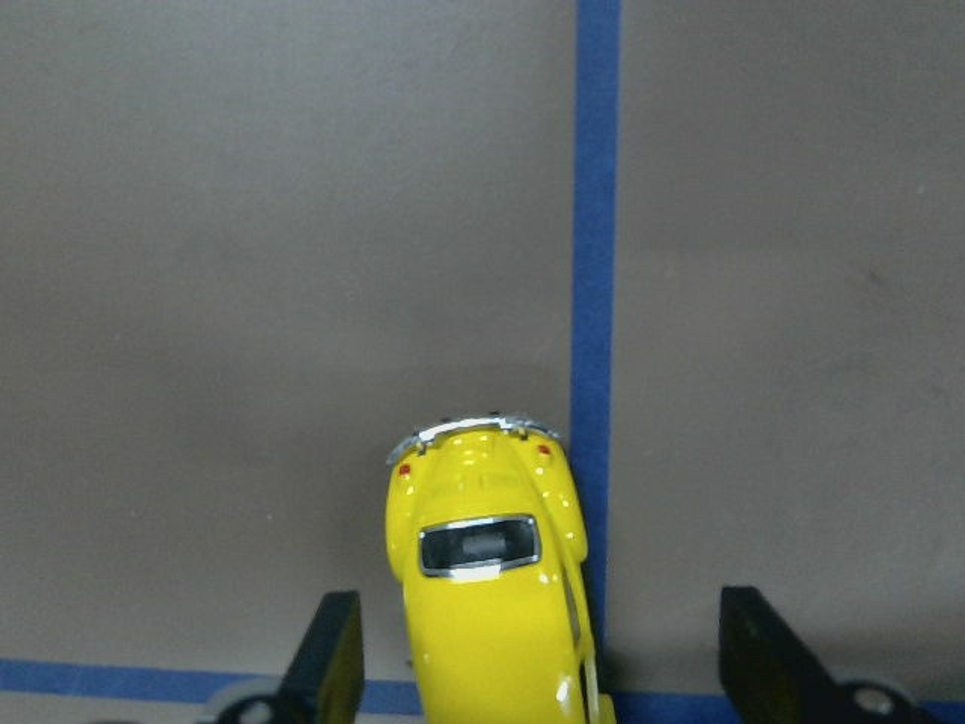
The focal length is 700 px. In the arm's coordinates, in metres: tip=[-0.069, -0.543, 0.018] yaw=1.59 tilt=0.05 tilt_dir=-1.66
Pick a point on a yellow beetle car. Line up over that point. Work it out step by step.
Yellow beetle car: at (484, 519)
Where the gripper would land: (537, 614)
Error right in the picture: about -0.011 m
Error up in the picture: about 0.024 m
Picture right, in the arm's axes = (cos(yaw), sin(yaw)) = (cos(1.59), sin(1.59)) = (-0.019, 1.000)
Picture up, in the arm's axes = (-sin(yaw), cos(yaw)) = (-1.000, -0.019)
Move = error right * picture right + error up * picture up = -0.011 * (-0.019, 1.000) + 0.024 * (-1.000, -0.019) = (-0.024, -0.011) m
New position = tip + move = (-0.069, -0.543) + (-0.024, -0.011) = (-0.093, -0.554) m
Distance to move = sqrt((-0.024)^2 + (-0.011)^2) = 0.026 m
Lined up to begin with (within 0.02 m)? 0.026 >= 0.02, so no
